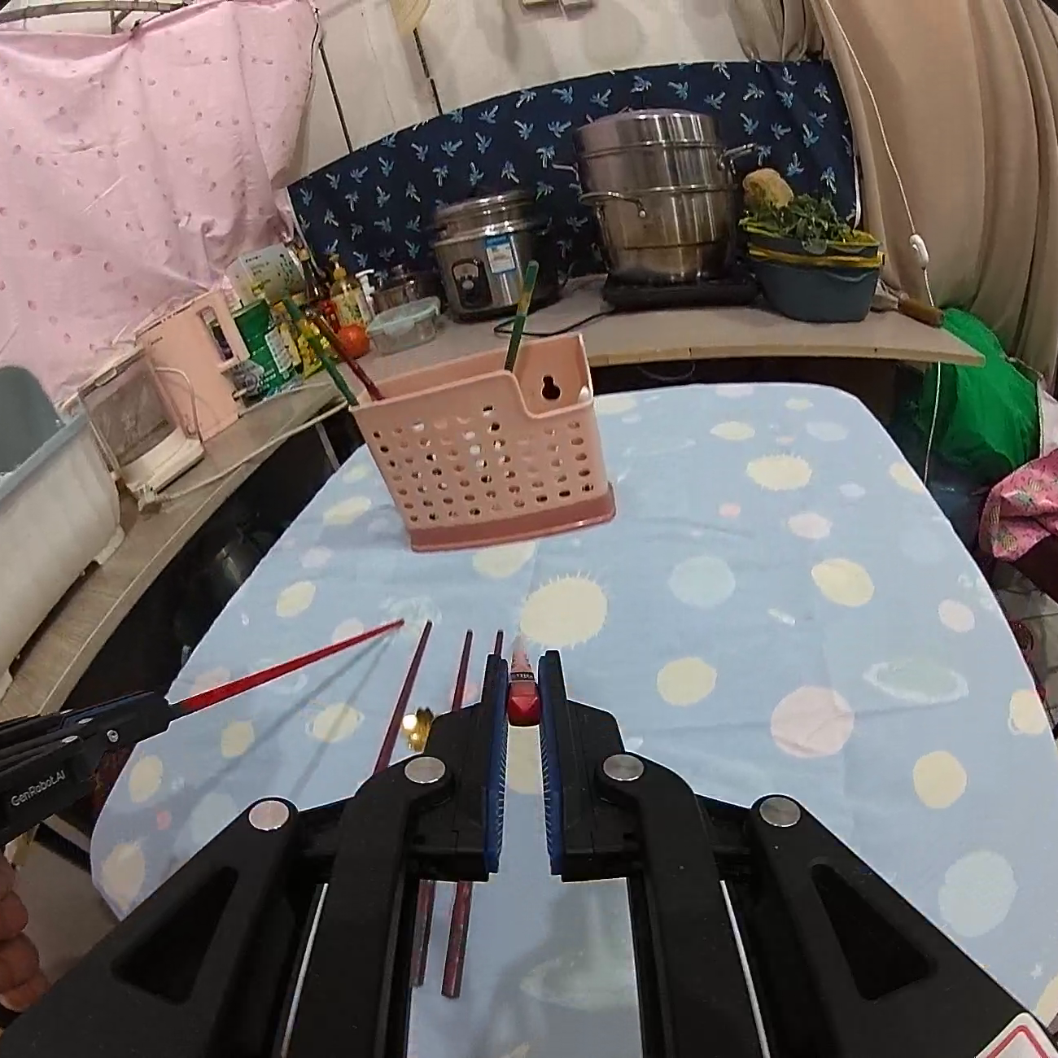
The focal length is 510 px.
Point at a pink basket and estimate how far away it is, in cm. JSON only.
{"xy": [483, 453], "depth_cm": 38.3}
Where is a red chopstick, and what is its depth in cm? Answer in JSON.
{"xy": [316, 655], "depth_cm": 37.3}
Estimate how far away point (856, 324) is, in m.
0.628
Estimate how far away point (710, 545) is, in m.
0.361
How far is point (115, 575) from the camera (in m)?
0.446
